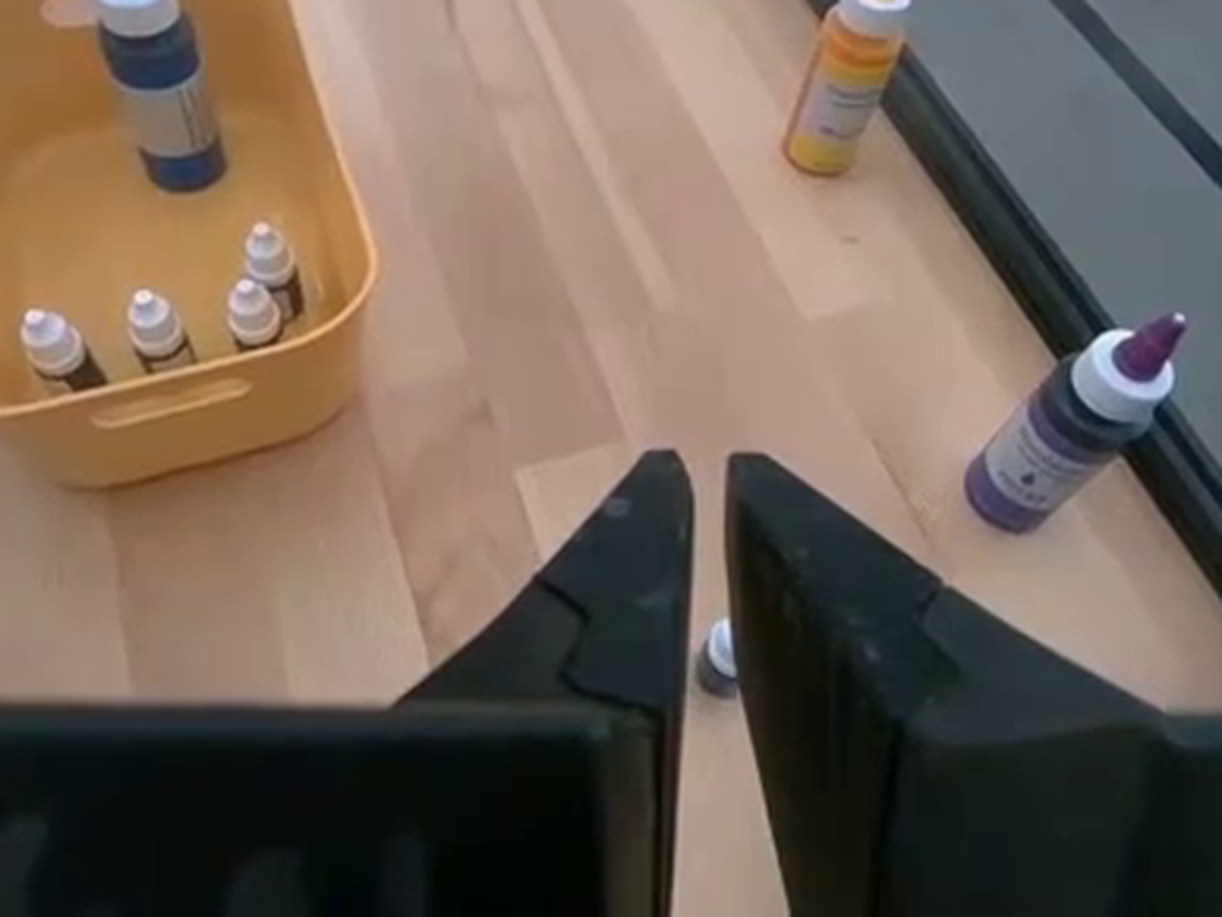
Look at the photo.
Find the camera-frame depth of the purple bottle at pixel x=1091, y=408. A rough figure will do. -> 13 in from the camera.
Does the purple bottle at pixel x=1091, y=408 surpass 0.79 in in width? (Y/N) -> Y
